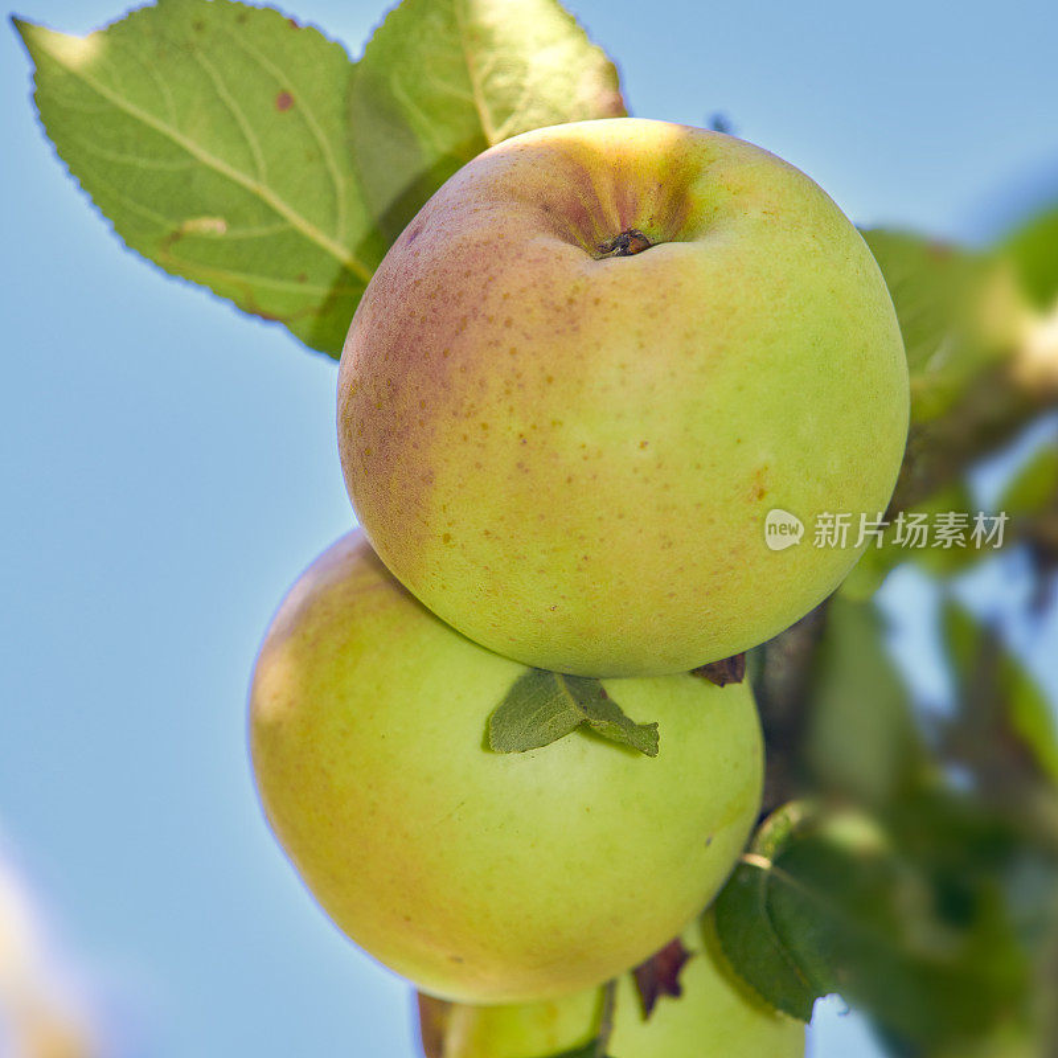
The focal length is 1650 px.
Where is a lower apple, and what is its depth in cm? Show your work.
Pixel: (480, 811)
Endpoints: (250, 696), (710, 894)
Apparent size = sqrt((710 - 250)^2 + (894 - 696)^2) = 501 px
Actual size: about 7.7 cm
Distance from the camera = focal length * actual size / apparent size = 1650 * 7.7 / 501 = 25.4 cm
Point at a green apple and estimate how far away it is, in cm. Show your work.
Pixel: (620, 397)
Endpoints: (382, 560), (858, 234)
Apparent size = sqrt((858 - 382)^2 + (560 - 234)^2) = 577 px
Actual size: about 7.5 cm
Distance from the camera = focal length * actual size / apparent size = 1650 * 7.5 / 577 = 21.4 cm
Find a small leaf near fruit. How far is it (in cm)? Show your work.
Pixel: (562, 714)
Endpoints: (495, 710), (656, 724)
Apparent size = sqrt((656 - 495)^2 + (724 - 710)^2) = 162 px
Actual size: about 2.3 cm
Distance from the camera = focal length * actual size / apparent size = 1650 * 2.3 / 162 = 23.4 cm
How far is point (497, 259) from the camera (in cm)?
21.4
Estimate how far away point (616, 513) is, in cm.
21.0
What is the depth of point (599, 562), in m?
0.215
